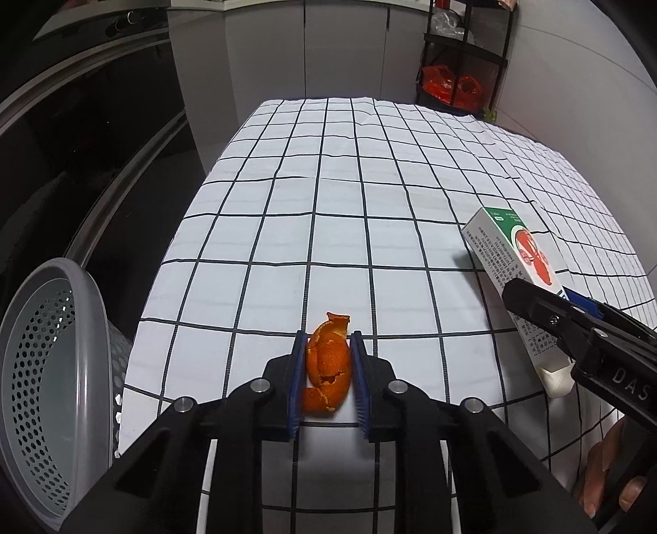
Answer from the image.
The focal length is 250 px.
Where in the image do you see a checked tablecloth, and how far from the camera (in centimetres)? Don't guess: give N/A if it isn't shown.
x=370, y=206, 19.2 centimeters

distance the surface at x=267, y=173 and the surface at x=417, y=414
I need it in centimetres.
I'd say 22.4 centimeters.

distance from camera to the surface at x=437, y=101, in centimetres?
Roughly 74.1 centimeters from the viewpoint.

